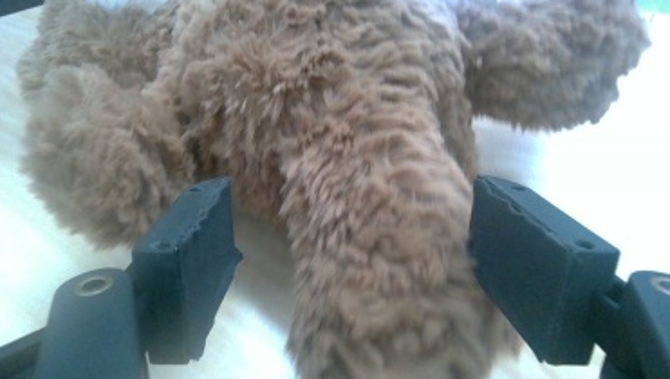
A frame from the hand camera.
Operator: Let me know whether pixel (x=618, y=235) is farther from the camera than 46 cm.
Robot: Nope
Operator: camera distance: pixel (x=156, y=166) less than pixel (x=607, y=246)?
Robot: Nope
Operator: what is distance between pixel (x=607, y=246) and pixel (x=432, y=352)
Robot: ~4.1 cm
